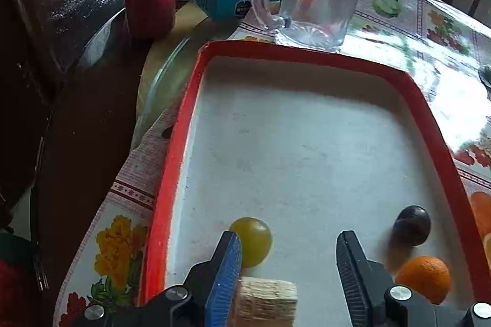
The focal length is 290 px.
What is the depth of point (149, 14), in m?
0.303
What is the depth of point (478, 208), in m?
0.221
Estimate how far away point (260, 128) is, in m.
0.222
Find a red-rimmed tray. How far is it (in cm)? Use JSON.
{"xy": [313, 143], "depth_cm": 22.4}
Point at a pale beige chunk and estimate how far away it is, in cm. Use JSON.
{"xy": [264, 303], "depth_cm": 12.3}
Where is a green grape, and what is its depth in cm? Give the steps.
Position in the image: (254, 234)
Edge pixels: (244, 217), (261, 262)
Apparent size = √((261 − 244)² + (262 − 217)²) = 48 px
Real size ≈ 2.6 cm
Distance = focal length × real size / apparent size = 290 × 2.6 / 48 = 15.7 cm
